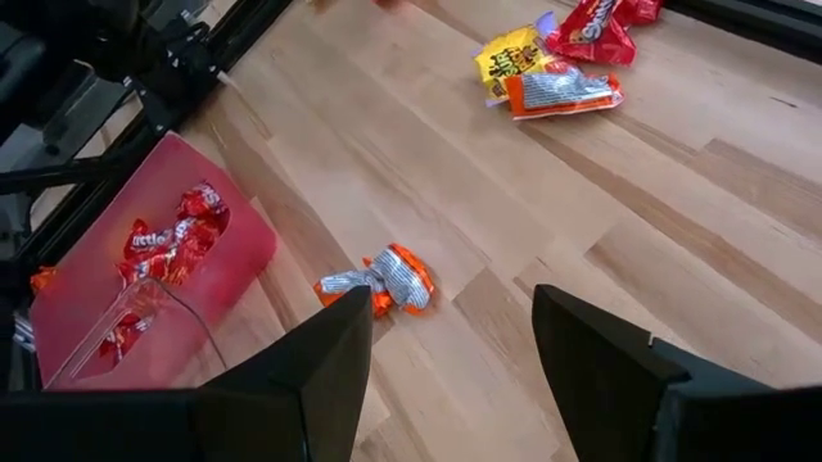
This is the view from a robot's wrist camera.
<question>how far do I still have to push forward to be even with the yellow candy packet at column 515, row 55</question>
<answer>Around 28.4 centimeters.</answer>
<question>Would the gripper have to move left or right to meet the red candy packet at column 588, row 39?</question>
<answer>Right.</answer>
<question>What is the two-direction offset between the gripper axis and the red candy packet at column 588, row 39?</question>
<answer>Right by 11.8 centimeters, then up by 8.2 centimeters.</answer>
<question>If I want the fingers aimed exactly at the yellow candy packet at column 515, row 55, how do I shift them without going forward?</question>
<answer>Right by 7.0 centimeters, then up by 7.1 centimeters.</answer>
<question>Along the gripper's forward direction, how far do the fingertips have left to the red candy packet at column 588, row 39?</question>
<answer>Around 25.2 centimeters.</answer>
